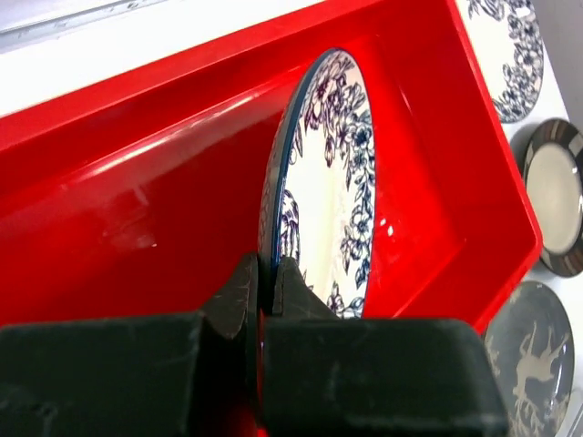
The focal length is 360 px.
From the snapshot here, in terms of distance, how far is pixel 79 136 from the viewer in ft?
0.616

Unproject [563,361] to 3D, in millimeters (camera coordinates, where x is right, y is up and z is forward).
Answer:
(369, -197, 486)

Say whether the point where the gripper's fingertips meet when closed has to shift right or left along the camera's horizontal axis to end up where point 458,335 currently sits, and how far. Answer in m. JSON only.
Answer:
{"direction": "right", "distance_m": 0.022}

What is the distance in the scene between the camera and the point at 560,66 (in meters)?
0.557

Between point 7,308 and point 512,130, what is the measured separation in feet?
1.833

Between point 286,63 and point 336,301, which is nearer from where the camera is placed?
point 336,301

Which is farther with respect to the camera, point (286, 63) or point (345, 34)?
point (345, 34)

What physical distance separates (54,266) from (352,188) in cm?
19.8

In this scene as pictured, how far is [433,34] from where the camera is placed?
0.322 m

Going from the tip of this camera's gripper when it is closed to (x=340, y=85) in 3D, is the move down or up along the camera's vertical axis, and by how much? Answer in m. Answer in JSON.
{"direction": "up", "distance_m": 0.096}

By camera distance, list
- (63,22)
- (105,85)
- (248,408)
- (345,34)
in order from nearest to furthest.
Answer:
1. (248,408)
2. (105,85)
3. (63,22)
4. (345,34)

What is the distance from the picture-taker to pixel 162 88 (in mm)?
192

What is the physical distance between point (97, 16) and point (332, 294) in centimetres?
24.5

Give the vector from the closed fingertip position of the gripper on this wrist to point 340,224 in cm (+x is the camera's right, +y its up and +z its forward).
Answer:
(3.7, 1.5, 9.4)

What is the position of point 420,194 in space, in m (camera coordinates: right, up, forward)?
(0.134, 0.026, 0.382)

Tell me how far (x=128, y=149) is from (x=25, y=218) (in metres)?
0.074

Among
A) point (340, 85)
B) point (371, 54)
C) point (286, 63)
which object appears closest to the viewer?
point (340, 85)

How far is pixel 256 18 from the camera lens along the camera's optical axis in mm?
298

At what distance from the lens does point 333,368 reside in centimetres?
3.2

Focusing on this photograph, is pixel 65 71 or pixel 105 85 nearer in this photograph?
pixel 105 85

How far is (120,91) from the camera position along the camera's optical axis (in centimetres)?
17.8

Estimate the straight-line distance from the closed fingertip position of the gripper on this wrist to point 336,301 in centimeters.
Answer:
10.8

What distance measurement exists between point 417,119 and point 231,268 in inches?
9.93

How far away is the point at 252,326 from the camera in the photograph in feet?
0.261

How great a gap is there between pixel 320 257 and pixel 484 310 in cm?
18.1

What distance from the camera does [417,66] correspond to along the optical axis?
34.7cm

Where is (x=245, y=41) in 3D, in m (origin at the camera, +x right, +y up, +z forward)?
(-0.029, 0.105, 0.210)
